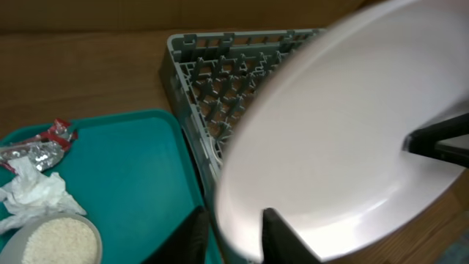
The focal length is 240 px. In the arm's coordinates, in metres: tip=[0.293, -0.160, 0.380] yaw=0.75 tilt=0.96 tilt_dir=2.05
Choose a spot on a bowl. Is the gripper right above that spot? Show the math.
Bowl: at (13, 249)
Going straight down, the gripper lands at: (215, 222)
Gap right in the picture: about -0.190 m
Gap up in the picture: about -0.016 m
Picture right, in the arm's axes = (cos(yaw), sin(yaw)) = (cos(0.75), sin(0.75)) = (0.732, 0.682)
Picture up, in the arm's axes = (-sin(yaw), cos(yaw)) = (-0.682, 0.732)
Move = gap right * picture right + gap up * picture up = -0.190 * (0.732, 0.682) + (-0.016) * (-0.682, 0.732) = (-0.128, -0.141) m
Target = tip + move = (0.293, -0.160) + (-0.128, -0.141) = (0.165, -0.301) m
Length of the move = sqrt((-0.128)^2 + (-0.141)^2) = 0.190 m
Lined up (within 0.02 m)? 0.190 >= 0.02, so no
